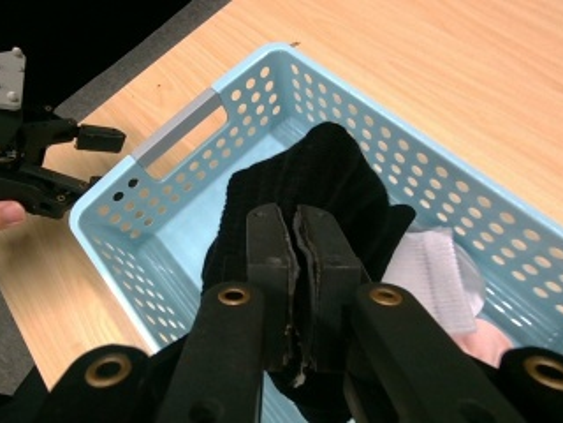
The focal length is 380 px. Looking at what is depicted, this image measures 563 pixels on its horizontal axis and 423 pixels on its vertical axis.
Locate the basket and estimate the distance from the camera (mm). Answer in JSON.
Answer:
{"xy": [171, 203], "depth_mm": 322}

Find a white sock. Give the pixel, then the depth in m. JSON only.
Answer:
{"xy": [430, 268], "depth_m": 0.265}

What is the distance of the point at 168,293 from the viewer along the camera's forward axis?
30.8cm

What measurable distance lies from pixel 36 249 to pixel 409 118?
0.366 meters

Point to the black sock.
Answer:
(321, 177)

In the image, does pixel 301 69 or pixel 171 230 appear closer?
pixel 301 69

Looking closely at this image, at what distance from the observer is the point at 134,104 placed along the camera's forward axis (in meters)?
0.404

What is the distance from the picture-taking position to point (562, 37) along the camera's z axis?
356 mm

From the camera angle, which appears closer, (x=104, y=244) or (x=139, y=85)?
(x=104, y=244)

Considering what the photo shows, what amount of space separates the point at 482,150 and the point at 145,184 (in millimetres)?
274

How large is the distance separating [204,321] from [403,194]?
0.261 metres

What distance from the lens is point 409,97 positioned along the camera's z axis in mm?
356

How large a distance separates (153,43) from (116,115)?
0.970 m

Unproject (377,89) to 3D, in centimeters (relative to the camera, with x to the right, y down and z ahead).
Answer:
(8.9, -11.5, 36.5)

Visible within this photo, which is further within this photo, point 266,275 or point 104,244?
point 104,244

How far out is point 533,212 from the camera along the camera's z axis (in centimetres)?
21.7

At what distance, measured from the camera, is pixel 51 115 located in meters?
0.310

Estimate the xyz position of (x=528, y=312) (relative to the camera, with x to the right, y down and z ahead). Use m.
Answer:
(0.166, 0.068, 0.269)

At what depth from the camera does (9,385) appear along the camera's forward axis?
0.912 m

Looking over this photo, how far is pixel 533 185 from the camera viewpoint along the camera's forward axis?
309 mm
